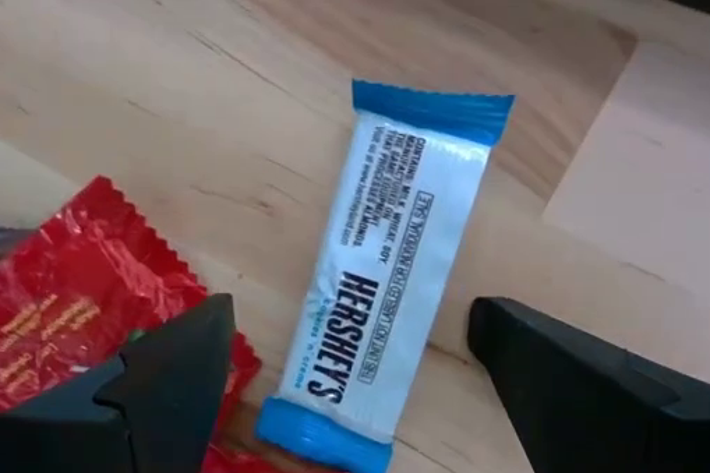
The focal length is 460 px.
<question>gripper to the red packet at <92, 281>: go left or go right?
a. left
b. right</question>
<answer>a</answer>
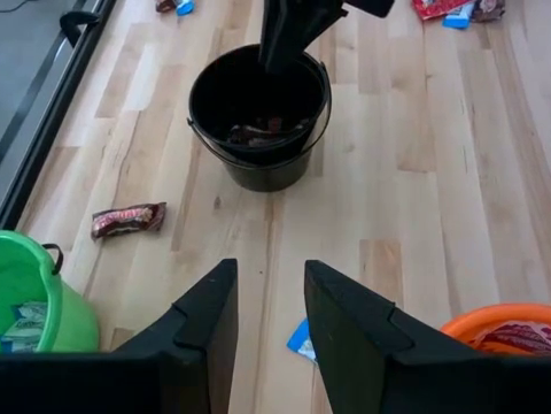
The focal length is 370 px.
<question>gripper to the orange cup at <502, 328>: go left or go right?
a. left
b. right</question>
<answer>b</answer>
